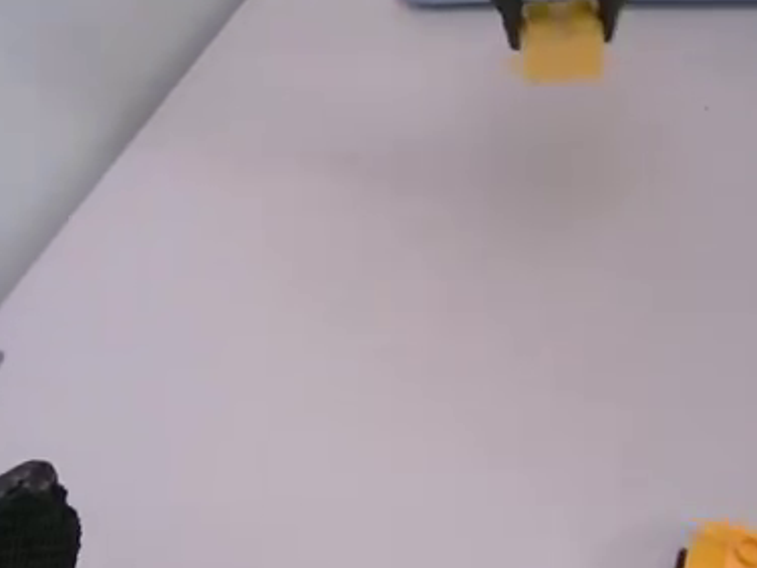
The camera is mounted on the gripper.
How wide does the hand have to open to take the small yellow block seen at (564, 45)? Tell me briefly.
Best guess: 3.1 cm.
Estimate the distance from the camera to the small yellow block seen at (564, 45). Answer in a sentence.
It's 30.5 cm away.
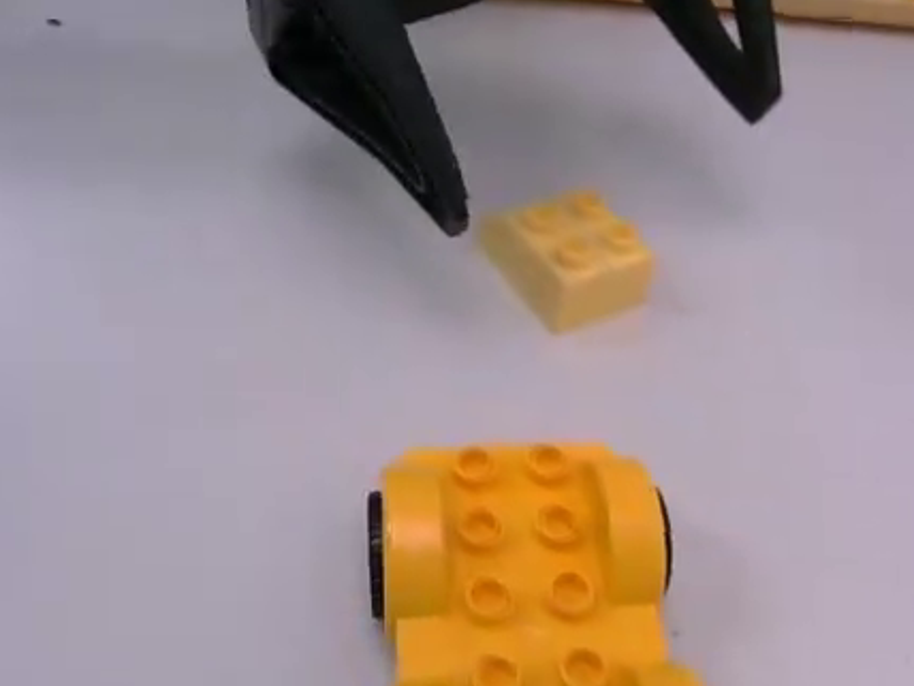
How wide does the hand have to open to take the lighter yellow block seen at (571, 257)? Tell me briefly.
Best guess: 4.0 cm.
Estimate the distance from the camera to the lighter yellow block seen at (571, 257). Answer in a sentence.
It's 22.8 cm away.
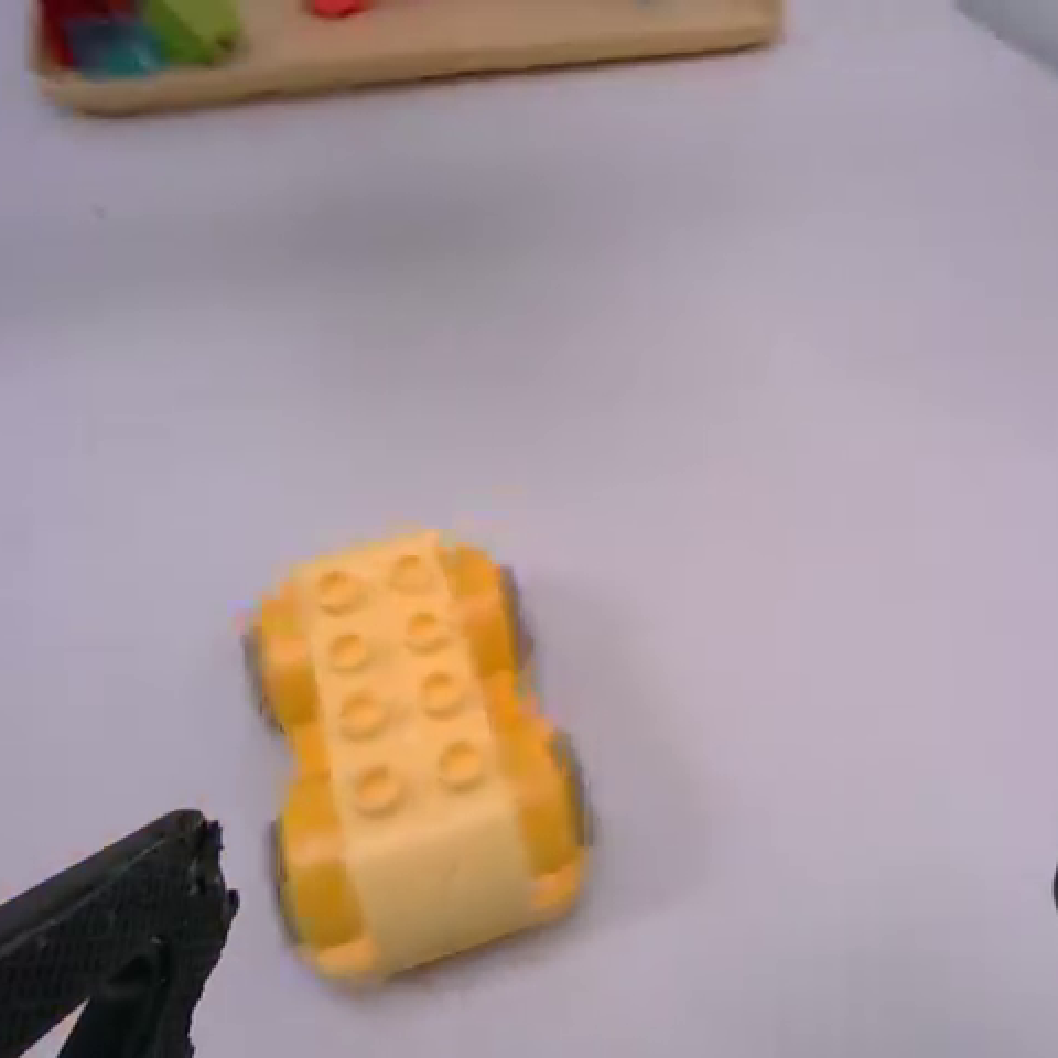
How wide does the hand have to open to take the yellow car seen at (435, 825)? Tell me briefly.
Best guess: 5.3 cm.
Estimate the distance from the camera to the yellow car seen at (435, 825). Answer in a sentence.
It's 16.5 cm away.
